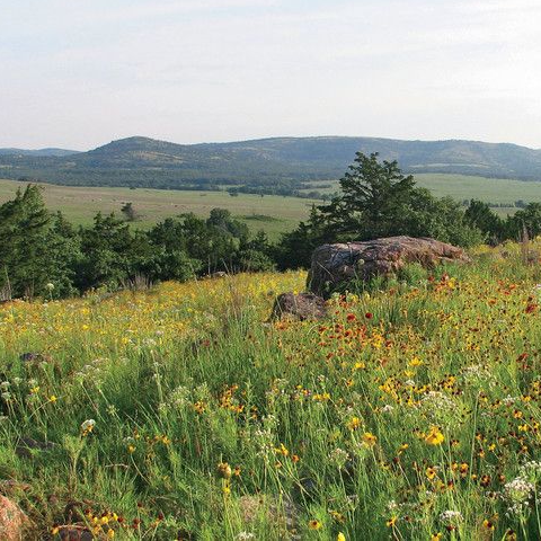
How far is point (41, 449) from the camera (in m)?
5.082
